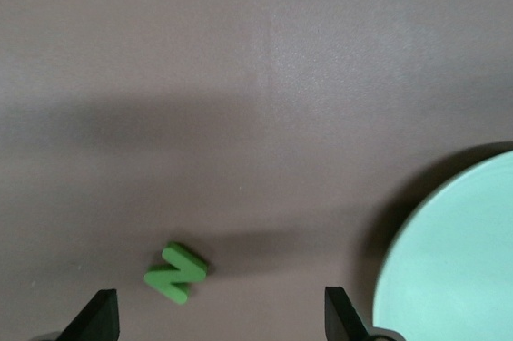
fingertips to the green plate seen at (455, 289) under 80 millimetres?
no

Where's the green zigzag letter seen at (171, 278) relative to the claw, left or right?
With the gripper as reference, the green zigzag letter seen at (171, 278) sits to the left.

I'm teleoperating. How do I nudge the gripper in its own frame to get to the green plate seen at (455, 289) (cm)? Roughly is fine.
In the end effector's own frame, reaching the green plate seen at (455, 289) takes a move of 15 centimetres to the right, 3 centimetres down and 6 centimetres forward.

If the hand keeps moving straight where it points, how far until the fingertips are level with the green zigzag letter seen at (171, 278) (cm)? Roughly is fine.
Looking down the gripper's axis, the fingertips are behind the green zigzag letter seen at (171, 278) by 6 centimetres.

